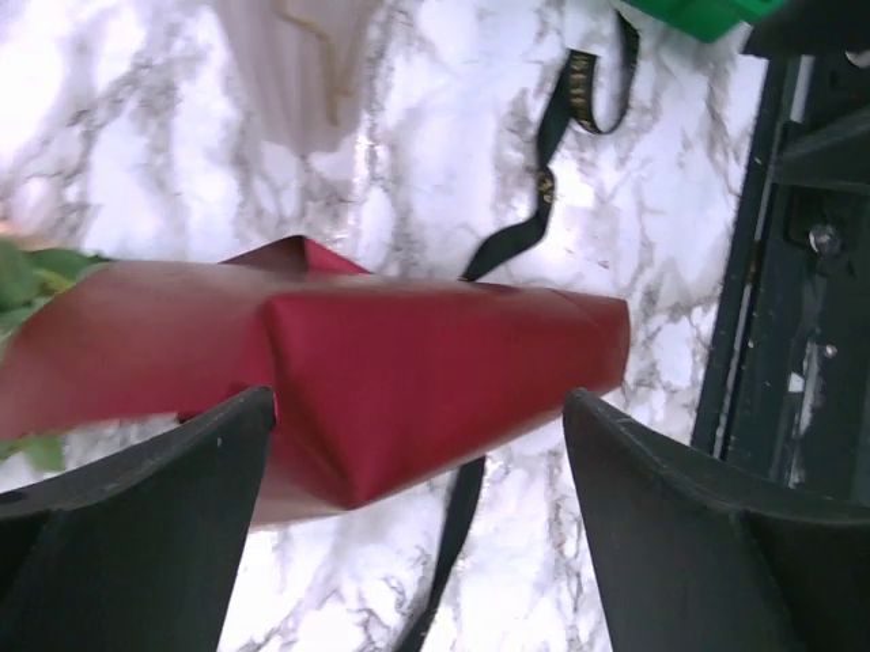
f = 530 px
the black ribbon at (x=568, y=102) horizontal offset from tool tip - Right 109 millimeters.
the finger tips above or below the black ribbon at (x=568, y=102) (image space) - Below.
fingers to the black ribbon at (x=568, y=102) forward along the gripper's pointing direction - 322 millimeters.
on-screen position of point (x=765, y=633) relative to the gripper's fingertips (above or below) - Below.
